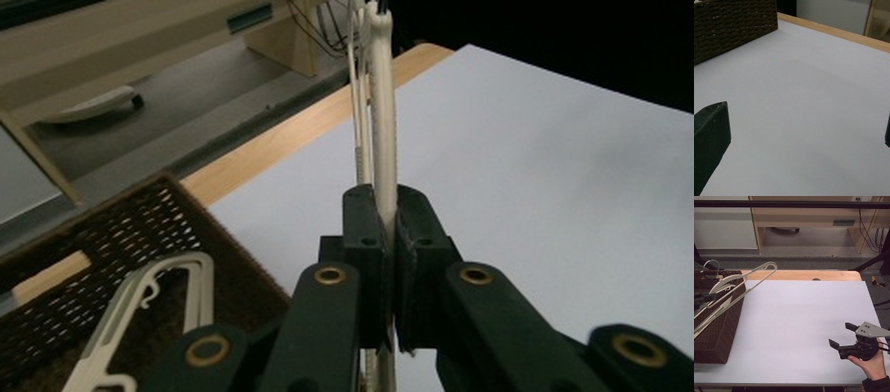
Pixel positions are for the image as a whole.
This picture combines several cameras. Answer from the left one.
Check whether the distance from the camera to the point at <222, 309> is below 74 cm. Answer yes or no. Yes.
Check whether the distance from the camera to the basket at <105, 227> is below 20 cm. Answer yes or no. No.
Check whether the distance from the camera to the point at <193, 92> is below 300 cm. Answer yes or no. Yes.
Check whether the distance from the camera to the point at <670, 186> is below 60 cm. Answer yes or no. Yes.
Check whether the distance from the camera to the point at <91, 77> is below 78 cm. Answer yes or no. No.
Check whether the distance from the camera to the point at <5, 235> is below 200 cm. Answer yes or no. Yes.
